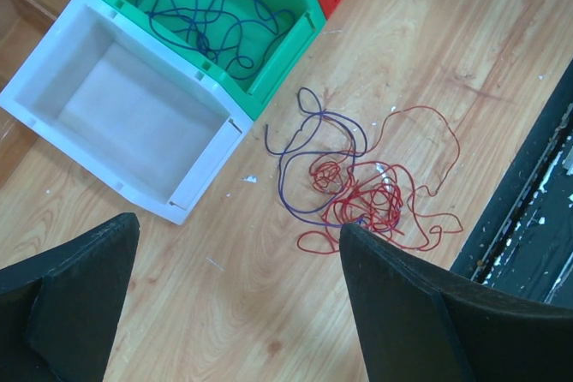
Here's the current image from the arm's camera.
Physically, the white bin is about 18.3 cm in length.
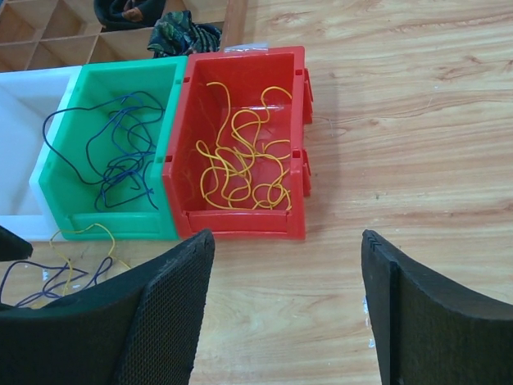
Physically, the red bin is about 18.1 cm in length.
